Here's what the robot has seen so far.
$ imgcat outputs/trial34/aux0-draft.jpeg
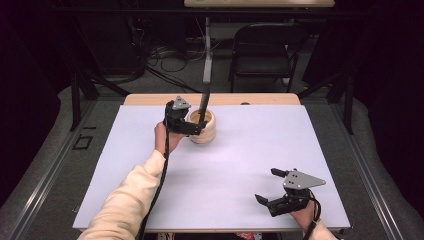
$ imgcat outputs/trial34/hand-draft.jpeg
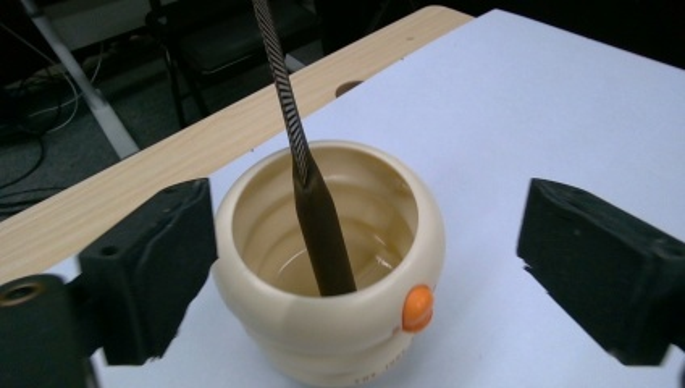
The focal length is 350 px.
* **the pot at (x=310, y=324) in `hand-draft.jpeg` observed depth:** 125 mm
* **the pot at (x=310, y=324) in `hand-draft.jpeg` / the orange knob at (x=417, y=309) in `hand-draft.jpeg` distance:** 39 mm
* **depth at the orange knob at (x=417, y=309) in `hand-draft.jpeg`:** 129 mm
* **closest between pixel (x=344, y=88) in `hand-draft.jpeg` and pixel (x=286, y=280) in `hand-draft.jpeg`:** pixel (x=286, y=280) in `hand-draft.jpeg`
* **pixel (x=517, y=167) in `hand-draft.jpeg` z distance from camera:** 292 mm
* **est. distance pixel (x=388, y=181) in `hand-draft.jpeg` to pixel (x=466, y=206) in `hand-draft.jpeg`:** 117 mm
